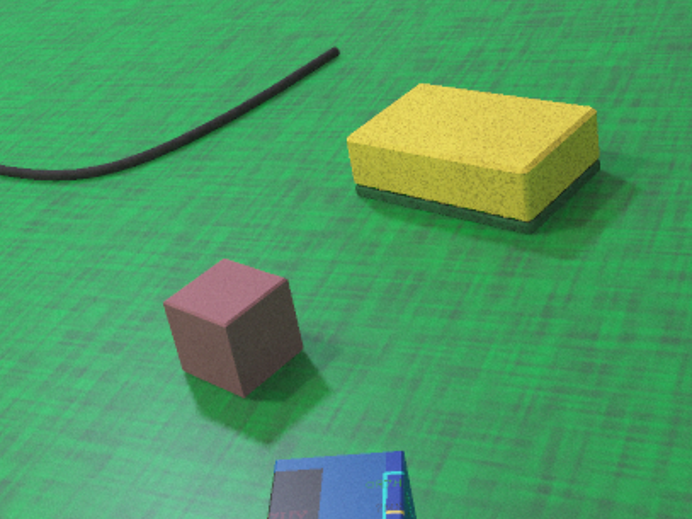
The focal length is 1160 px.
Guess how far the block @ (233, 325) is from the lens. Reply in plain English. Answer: Maybe 451 millimetres.
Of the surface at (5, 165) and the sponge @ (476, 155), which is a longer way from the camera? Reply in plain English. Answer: The surface at (5, 165) is further.
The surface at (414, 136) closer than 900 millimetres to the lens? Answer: yes
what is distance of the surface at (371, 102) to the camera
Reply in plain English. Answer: It's 687 millimetres away.
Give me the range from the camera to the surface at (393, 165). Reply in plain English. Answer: Roughly 566 millimetres.
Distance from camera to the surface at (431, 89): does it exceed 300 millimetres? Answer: yes
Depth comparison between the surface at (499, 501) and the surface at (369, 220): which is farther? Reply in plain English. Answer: The surface at (369, 220), by depth.
